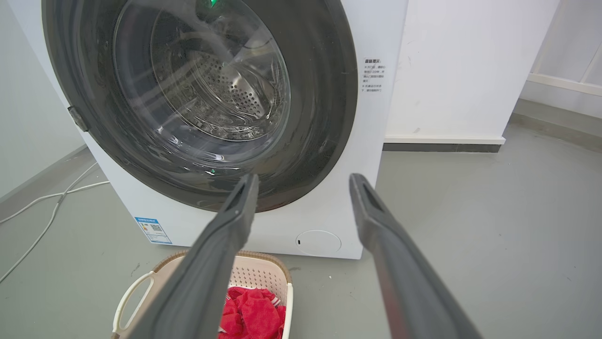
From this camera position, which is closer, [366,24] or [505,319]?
[366,24]

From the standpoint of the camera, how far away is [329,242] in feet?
1.942

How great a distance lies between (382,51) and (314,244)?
464 mm

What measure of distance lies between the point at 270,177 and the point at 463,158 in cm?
96.5

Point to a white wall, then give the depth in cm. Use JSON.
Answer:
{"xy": [465, 70], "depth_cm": 85.6}

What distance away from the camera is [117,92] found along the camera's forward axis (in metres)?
0.405

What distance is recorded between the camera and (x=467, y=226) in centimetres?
71.9

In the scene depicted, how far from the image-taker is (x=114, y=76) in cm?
39.1

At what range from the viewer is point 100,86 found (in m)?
0.391

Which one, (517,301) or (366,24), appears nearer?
(366,24)

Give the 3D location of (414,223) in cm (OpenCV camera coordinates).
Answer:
(37.1, 18.4, 74.8)

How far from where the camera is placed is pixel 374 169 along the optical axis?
1.434 feet

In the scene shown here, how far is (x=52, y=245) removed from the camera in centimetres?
76.5

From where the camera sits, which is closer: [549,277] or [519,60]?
[549,277]

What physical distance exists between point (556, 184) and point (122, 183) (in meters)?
1.412

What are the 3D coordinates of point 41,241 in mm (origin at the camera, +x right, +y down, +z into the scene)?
(-912, 266, 780)

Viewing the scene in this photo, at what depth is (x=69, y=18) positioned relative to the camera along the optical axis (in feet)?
1.065

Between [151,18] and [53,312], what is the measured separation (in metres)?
0.781
